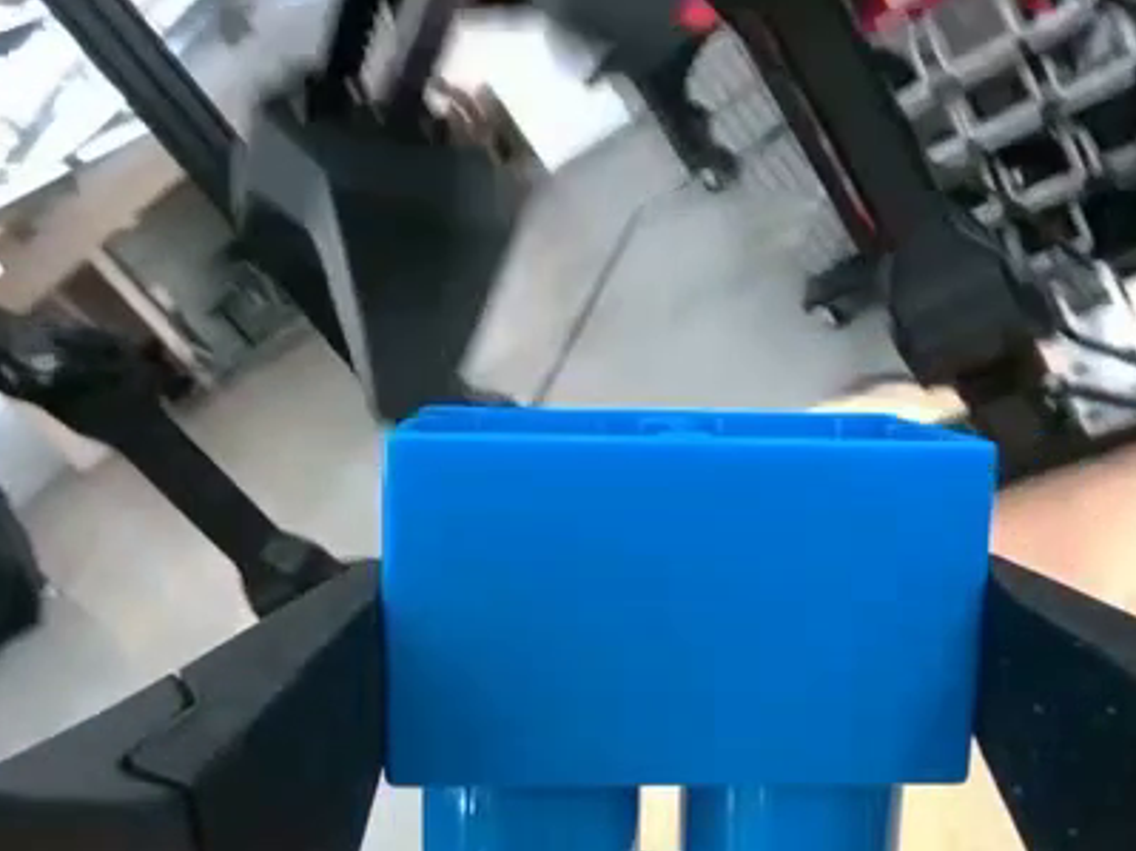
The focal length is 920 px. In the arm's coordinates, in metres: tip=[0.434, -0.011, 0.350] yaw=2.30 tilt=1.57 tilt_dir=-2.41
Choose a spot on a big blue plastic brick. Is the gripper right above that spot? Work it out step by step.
Big blue plastic brick: pixel (684, 616)
Spot straight below the gripper: (670, 590)
Offset right in the picture ≈ 0.004 m
Offset up in the picture ≈ -0.015 m
Picture right, in the arm's axes = (cos(yaw), sin(yaw)) = (cos(2.30), sin(2.30)) = (-0.666, 0.746)
Picture up, in the arm's axes = (-sin(yaw), cos(yaw)) = (-0.746, -0.666)
Move = offset right · picture right + offset up · picture up = 0.004 · (-0.666, 0.746) + (-0.015) · (-0.746, -0.666) = (0.009, 0.013) m
Goal = tip + move = (0.434, -0.011) + (0.009, 0.013) = (0.443, 0.002) m
Distance to move = √(0.009² + 0.013²) = 0.016 m
Lined up (within 0.02 m)? 0.016 < 0.02, so yes
